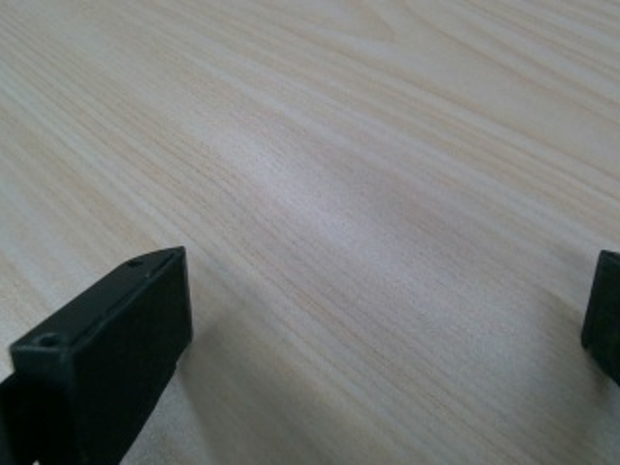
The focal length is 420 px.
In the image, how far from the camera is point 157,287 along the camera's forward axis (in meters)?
0.07

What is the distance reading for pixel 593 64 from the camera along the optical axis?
0.437ft

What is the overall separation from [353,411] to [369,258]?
0.121 ft

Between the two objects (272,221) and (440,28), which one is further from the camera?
(440,28)

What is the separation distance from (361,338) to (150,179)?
2.98 inches

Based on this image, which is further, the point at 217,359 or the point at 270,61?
the point at 270,61

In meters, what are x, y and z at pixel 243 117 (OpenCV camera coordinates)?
(-0.021, -0.036, 0.134)

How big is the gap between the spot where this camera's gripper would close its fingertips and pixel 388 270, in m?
0.006

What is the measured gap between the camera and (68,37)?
0.520ft

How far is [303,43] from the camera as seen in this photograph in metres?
0.15

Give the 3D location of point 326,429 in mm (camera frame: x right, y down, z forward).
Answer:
(4, 43, 91)

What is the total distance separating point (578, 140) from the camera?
120 mm

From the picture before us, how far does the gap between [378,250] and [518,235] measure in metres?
0.04

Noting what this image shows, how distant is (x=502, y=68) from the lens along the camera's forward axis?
136 millimetres

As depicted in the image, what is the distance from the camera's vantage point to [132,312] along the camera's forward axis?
0.06 meters

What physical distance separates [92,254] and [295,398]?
0.07 metres

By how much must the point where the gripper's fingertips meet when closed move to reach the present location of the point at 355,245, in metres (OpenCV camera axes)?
(-0.006, -0.003, -0.001)

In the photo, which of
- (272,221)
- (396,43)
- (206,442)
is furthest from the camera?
(396,43)

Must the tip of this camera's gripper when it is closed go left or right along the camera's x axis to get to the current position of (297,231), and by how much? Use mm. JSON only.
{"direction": "left", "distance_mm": 21}

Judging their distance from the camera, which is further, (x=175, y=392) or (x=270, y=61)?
(x=270, y=61)

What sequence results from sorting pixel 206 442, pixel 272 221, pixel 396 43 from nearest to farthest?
pixel 206 442, pixel 272 221, pixel 396 43

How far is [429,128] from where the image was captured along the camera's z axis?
12.6 centimetres

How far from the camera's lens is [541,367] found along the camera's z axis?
3.62 inches

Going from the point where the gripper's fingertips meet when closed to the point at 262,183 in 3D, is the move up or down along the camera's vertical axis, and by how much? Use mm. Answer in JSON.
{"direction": "up", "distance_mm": 21}

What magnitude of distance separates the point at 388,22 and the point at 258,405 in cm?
13.3

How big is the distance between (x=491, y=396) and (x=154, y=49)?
0.15 m

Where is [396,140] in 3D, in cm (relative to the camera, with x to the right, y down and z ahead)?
(2.6, -2.8, 12.5)
